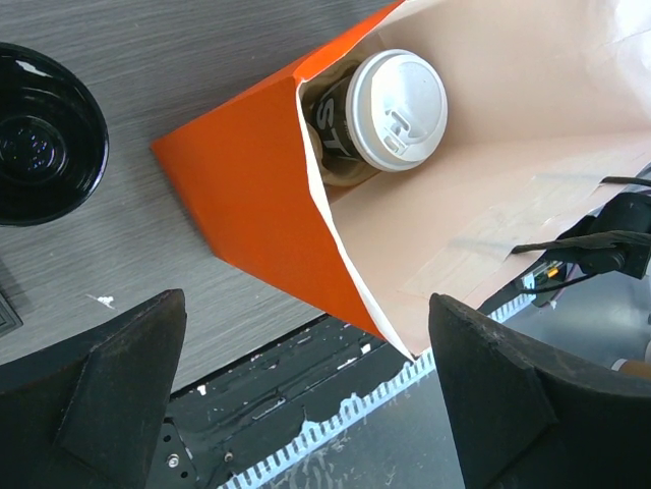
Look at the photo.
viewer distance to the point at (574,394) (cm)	6.8
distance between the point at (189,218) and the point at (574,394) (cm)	34.6
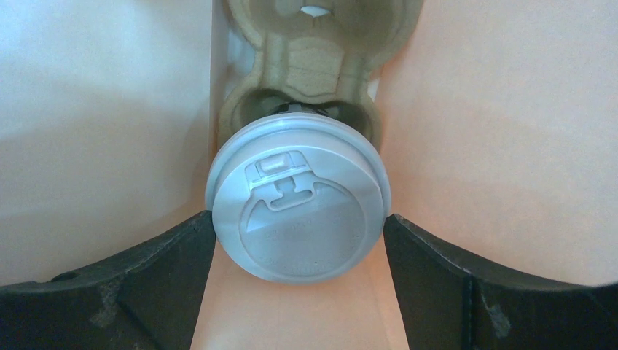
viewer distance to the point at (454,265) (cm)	8.3
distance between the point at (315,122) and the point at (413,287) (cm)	7.5
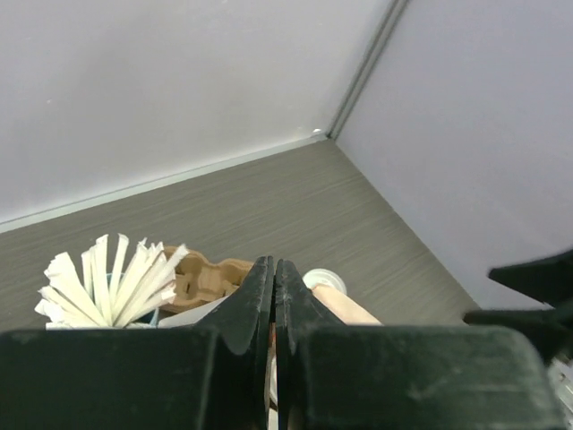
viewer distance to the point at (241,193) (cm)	89.2
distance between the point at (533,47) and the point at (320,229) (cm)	53.3
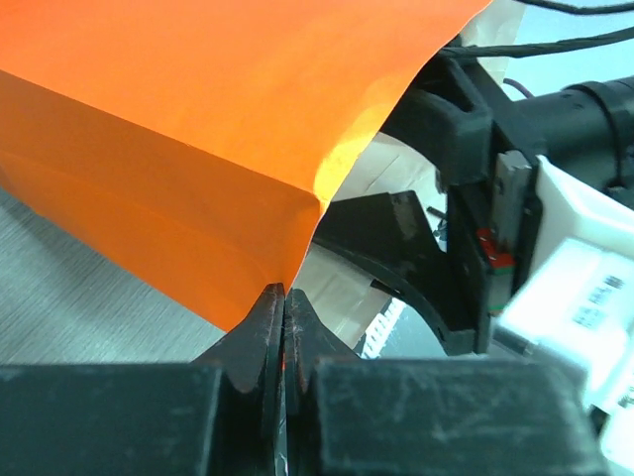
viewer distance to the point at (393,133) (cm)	15.8
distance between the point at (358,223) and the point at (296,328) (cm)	14.5
